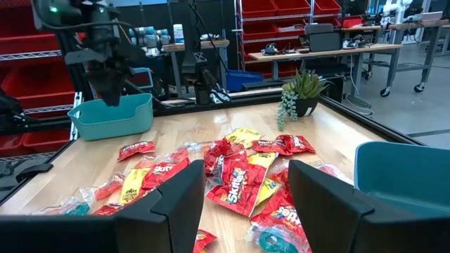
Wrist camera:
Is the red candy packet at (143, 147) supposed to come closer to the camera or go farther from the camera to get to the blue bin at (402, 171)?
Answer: Closer.
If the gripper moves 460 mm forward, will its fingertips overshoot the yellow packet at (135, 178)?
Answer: Yes.
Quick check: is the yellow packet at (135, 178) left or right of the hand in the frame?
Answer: Left.
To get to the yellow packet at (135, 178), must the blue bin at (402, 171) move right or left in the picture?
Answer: Left.
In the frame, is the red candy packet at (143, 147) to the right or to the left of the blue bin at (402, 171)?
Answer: Left.
